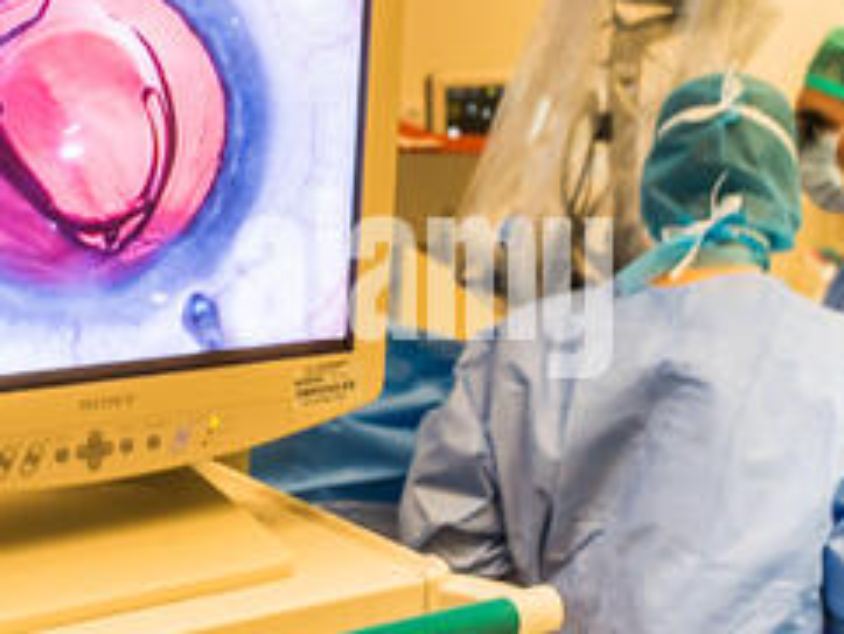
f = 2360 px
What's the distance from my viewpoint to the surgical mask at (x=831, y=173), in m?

3.14

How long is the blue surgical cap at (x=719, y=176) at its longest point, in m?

0.25

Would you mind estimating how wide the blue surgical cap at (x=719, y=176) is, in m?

0.16

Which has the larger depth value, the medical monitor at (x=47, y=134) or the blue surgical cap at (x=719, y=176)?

blue surgical cap

